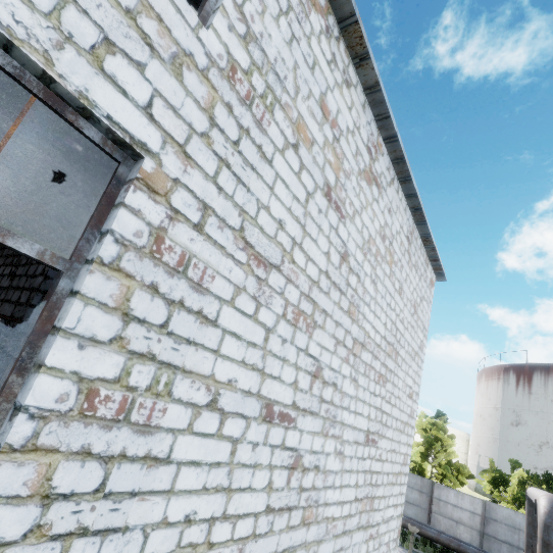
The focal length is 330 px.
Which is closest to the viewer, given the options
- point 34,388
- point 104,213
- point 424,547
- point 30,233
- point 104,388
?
point 34,388

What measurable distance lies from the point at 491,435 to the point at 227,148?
330 feet

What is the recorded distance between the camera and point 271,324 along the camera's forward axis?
396cm

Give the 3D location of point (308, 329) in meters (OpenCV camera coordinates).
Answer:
(0.45, 0.76, 4.68)

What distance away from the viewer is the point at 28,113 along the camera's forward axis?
259 cm

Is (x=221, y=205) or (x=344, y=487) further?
(x=344, y=487)

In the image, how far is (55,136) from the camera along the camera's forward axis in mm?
2753

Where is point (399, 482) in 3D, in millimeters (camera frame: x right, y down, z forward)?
(3246, 5477, 8632)

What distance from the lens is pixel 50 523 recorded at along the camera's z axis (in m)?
1.99

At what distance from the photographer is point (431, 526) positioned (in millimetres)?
20281

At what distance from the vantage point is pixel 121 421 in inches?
94.4

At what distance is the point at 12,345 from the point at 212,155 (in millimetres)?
4217

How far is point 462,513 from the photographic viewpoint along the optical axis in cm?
2116

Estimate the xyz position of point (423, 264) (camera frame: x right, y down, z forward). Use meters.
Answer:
(4.41, -0.33, 10.16)

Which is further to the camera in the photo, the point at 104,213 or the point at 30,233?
the point at 30,233

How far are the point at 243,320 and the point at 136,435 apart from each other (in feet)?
4.94

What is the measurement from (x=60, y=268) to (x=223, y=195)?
5.40 feet

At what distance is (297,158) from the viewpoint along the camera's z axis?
4.38 meters

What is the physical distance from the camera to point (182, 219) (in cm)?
287

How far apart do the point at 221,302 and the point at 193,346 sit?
1.76ft

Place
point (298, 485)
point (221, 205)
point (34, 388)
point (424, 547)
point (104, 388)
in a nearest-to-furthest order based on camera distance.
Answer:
point (34, 388), point (104, 388), point (221, 205), point (298, 485), point (424, 547)

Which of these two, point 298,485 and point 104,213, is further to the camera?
point 298,485

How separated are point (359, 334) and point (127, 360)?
4.67 m
